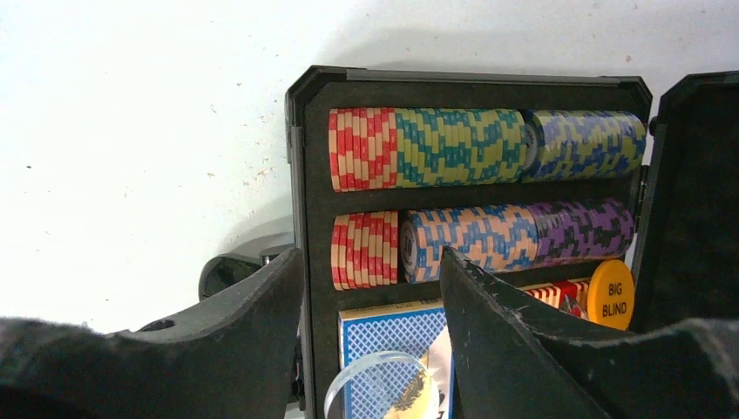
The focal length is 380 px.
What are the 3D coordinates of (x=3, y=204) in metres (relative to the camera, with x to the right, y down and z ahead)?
(-0.193, -0.003, 0.194)

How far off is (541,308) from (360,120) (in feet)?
0.37

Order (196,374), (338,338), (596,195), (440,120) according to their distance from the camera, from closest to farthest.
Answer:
(196,374) < (440,120) < (338,338) < (596,195)

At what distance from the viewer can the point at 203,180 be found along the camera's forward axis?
0.708 ft

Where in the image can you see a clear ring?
[349,376]

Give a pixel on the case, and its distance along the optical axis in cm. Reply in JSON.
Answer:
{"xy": [471, 78], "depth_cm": 18.6}

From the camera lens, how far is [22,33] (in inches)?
7.07

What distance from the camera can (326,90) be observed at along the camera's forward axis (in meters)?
0.17

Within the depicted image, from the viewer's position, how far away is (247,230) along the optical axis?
0.23 metres

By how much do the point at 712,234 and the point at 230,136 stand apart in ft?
0.93

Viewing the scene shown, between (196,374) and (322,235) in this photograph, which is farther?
(322,235)

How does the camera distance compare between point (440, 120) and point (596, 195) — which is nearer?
point (440, 120)

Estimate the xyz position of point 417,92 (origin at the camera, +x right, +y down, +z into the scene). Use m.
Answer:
(0.022, -0.057, 0.183)

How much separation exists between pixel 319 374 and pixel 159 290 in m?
0.11

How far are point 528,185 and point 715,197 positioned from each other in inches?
4.21

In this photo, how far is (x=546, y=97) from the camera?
0.658 feet

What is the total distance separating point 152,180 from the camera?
20.9 centimetres

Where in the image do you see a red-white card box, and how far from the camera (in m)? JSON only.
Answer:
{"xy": [558, 292], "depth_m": 0.224}

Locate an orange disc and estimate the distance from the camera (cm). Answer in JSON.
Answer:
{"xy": [615, 294], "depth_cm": 22.9}

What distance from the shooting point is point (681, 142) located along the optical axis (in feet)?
0.71

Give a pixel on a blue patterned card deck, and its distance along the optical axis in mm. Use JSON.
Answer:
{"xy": [392, 332], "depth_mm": 200}

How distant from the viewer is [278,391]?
0.10 meters
